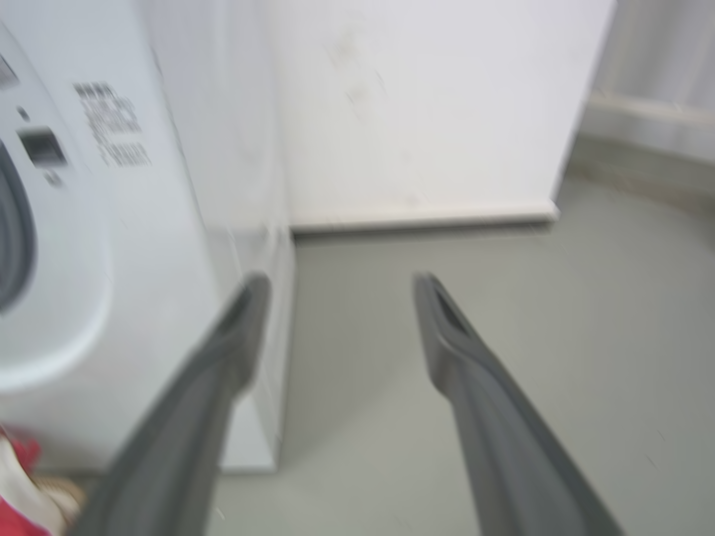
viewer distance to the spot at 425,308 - 103 millimetres
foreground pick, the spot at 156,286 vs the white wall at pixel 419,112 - The spot at 156,286
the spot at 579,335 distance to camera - 731 millimetres
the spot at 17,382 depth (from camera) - 359 millimetres
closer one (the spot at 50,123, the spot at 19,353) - The spot at 50,123
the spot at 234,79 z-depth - 372 millimetres
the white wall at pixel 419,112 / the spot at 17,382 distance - 793 millimetres
